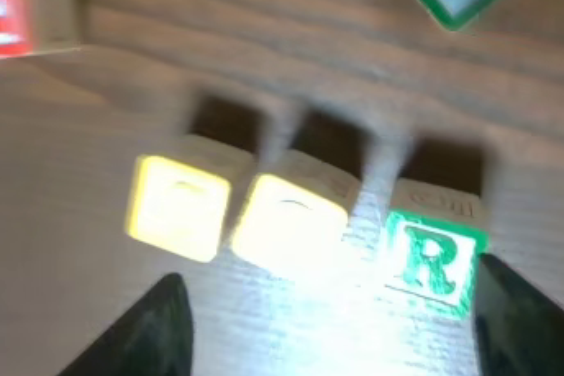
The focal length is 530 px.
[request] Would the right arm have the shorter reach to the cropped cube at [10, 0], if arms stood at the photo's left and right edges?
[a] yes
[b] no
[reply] [b]
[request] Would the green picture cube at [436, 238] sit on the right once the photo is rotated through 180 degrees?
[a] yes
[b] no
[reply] [b]
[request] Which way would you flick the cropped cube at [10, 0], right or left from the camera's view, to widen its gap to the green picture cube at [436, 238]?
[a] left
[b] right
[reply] [a]
